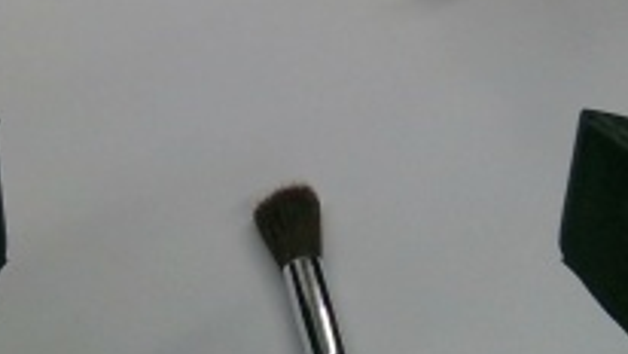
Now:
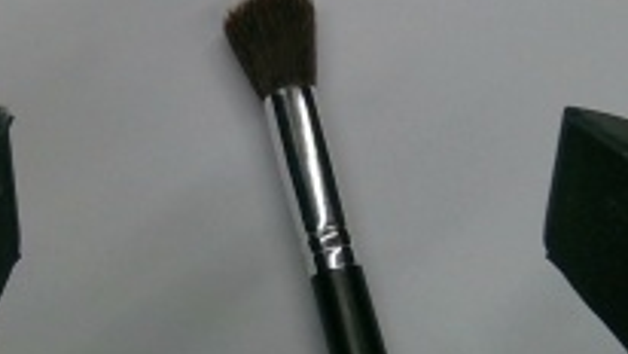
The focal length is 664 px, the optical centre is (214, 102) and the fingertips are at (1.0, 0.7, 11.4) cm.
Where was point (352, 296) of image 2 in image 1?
out of view
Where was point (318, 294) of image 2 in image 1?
out of view
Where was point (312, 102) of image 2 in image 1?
[319, 268]
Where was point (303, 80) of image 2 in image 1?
[313, 253]
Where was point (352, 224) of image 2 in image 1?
out of view
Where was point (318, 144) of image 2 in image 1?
[324, 298]
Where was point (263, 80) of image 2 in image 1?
[284, 253]
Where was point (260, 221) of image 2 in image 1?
out of view
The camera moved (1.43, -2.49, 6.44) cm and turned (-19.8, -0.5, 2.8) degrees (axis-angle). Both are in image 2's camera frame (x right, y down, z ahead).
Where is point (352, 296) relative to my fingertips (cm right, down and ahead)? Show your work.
Same point in image 1: out of view, so can't triangulate
Estimated depth ~ 14.5 cm
Right of the camera = (x - centre x) * depth / focal length = (352 - 214) * 14.5 / 664 = 3.0 cm
Down from the camera = (y - centre y) * depth / focal length = (296 - 102) * 14.5 / 664 = 4.2 cm
From the fingertips = (right, down, depth) - fingertips = (3.0, 4.2, 14.5) - (1.0, 0.7, 11.4) = (2.0, 3.5, 3.1) cm
Is that point where the fingertips would close? no
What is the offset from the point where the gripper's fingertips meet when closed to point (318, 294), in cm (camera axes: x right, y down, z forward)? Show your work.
Same point in image 1: out of view, so can't triangulate
Estimated depth ~ 14.8 cm
Right of the camera = (x - centre x) * depth / focal length = (318 - 214) * 14.8 / 664 = 2.3 cm
Down from the camera = (y - centre y) * depth / focal length = (294 - 102) * 14.8 / 664 = 4.3 cm
From the fingertips = (right, down, depth) - fingertips = (2.3, 4.3, 14.8) - (1.0, 0.7, 11.4) = (1.3, 3.6, 3.4) cm
Is that point where the fingertips would close? no
